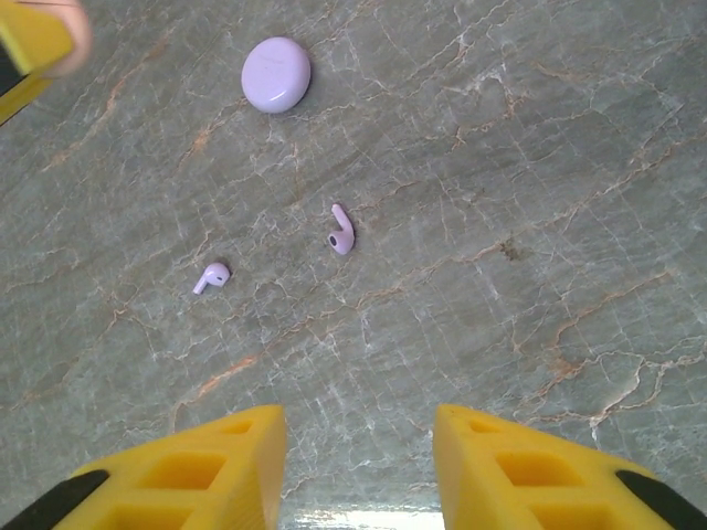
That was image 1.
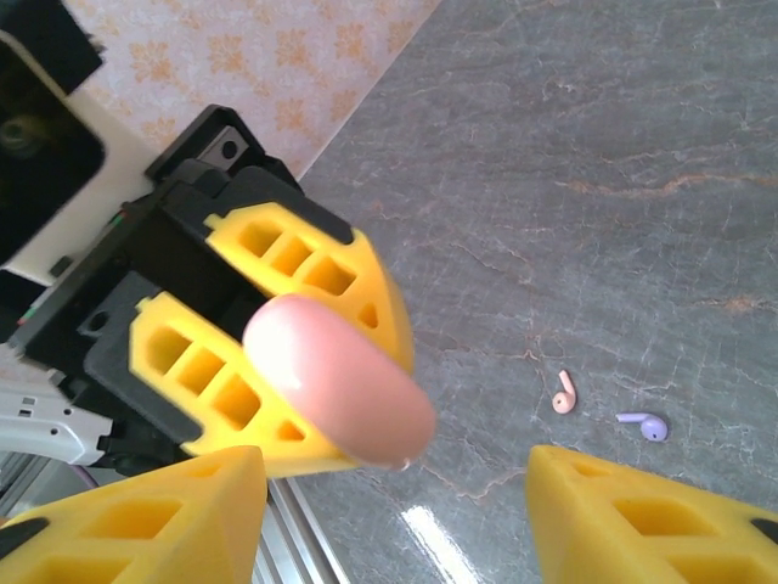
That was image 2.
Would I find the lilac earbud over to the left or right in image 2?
right
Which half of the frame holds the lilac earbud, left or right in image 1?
left
